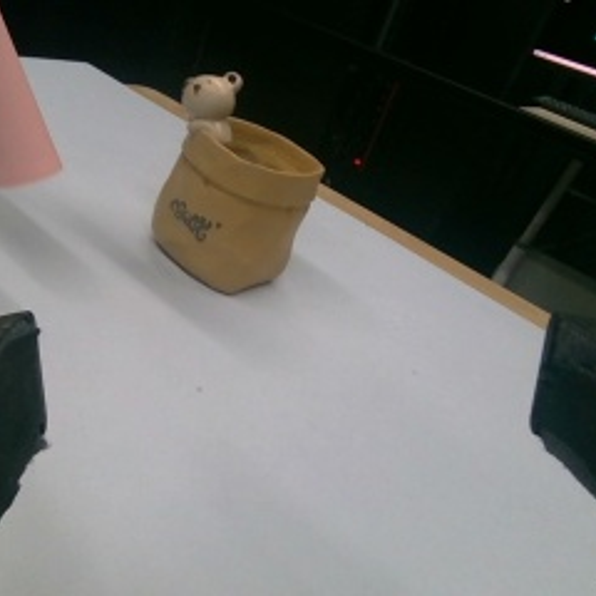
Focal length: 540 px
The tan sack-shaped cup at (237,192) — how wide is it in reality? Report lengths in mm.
77 mm wide.
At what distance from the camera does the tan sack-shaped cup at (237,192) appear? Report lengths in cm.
About 27.3 cm from the camera.
